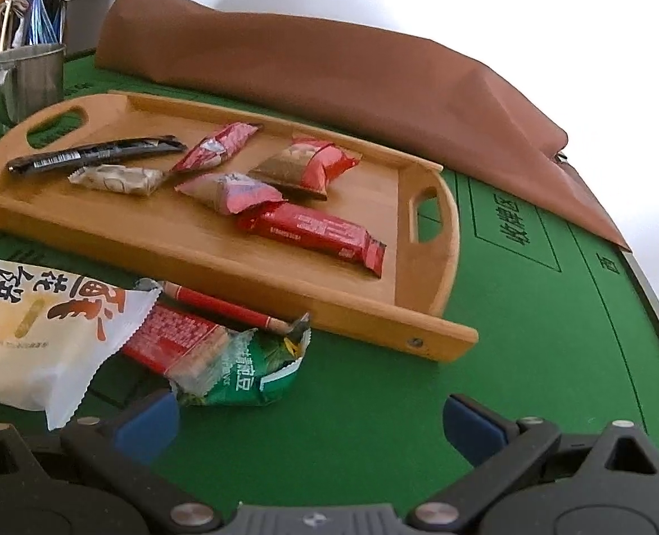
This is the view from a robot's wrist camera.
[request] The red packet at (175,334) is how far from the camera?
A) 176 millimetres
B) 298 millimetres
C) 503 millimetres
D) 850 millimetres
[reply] A
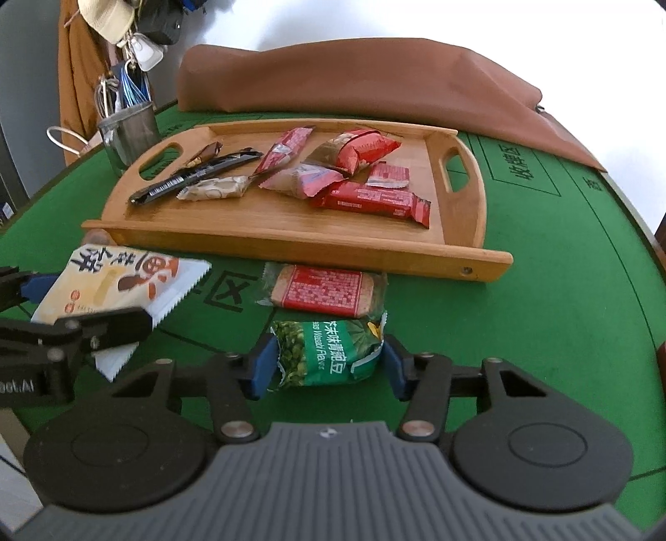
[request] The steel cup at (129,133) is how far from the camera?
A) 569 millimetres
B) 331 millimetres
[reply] B
